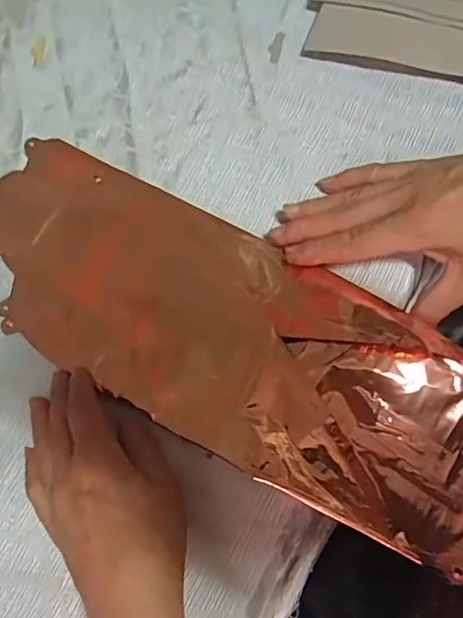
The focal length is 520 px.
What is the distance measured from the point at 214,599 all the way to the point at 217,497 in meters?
0.056

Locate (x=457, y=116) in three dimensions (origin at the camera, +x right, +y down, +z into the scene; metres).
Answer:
(0.153, -0.122, 0.379)

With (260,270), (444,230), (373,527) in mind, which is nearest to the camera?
(373,527)

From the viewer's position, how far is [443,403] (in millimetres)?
312

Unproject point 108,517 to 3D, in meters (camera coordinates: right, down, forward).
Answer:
(-0.060, 0.105, 0.244)

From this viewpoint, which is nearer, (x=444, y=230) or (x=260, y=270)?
(x=444, y=230)

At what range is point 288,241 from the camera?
1.138ft

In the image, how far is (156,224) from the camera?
1.207 ft

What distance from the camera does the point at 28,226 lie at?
0.391 meters

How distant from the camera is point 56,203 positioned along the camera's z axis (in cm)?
39.3

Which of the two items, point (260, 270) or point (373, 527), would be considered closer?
point (373, 527)

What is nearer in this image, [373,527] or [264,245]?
[373,527]

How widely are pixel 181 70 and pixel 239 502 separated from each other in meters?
0.330

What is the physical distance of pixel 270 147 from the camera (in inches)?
15.71

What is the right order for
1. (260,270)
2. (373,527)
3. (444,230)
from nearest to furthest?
1. (373,527)
2. (444,230)
3. (260,270)

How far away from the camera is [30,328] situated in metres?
0.361

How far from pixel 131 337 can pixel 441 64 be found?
0.282 m

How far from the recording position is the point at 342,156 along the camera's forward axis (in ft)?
1.250

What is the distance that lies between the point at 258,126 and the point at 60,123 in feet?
0.501

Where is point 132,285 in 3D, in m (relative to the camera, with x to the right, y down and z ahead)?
(-0.065, -0.010, 0.353)

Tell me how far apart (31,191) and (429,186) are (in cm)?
27.4

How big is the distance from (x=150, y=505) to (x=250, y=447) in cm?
7.0

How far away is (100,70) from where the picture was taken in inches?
17.66
